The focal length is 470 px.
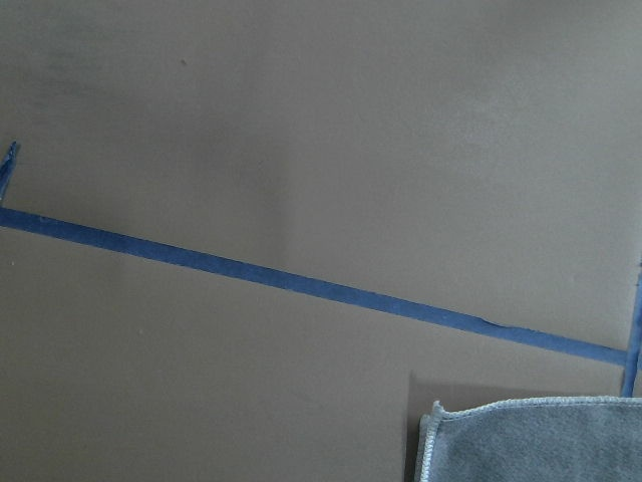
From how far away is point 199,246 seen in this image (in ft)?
0.876

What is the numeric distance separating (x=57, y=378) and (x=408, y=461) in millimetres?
205

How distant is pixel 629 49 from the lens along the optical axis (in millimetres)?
321

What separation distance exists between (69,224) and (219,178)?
8.5cm

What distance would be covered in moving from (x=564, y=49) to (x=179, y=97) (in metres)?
0.253

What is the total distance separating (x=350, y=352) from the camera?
0.278 meters

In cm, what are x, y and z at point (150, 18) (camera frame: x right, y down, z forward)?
(-9.9, -13.0, 27.0)

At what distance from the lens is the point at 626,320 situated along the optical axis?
0.310 m

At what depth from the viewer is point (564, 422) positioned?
0.296 metres

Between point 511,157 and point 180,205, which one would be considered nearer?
point 180,205

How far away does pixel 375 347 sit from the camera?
281 mm

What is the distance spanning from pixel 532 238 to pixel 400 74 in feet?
0.441

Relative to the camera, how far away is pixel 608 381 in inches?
12.04

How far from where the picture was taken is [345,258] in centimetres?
28.0

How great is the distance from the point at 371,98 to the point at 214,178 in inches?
4.25

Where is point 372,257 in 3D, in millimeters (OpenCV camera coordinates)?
(31, 8, 283)

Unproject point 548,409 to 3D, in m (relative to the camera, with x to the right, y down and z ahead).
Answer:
(0.143, 0.104, 0.294)

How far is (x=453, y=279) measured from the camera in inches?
11.47

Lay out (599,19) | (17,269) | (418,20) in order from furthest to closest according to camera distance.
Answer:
1. (599,19)
2. (418,20)
3. (17,269)

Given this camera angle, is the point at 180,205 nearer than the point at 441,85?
Yes

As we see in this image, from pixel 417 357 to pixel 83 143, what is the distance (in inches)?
9.07

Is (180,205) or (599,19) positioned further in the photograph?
(599,19)

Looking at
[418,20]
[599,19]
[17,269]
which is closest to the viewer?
[17,269]
